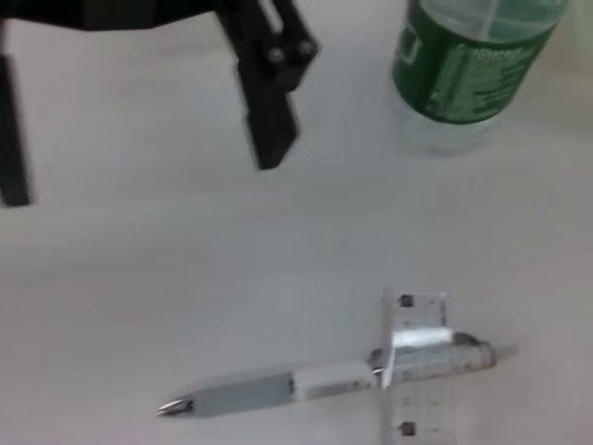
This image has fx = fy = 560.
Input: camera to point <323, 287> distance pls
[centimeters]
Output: 24.8 cm
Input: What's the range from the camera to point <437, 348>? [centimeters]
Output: 23.0 cm
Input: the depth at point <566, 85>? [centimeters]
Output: 29.5 cm
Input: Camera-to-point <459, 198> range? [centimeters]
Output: 26.7 cm
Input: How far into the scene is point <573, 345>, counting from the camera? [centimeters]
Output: 23.9 cm
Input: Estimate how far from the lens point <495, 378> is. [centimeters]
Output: 23.3 cm
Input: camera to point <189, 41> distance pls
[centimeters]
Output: 30.3 cm
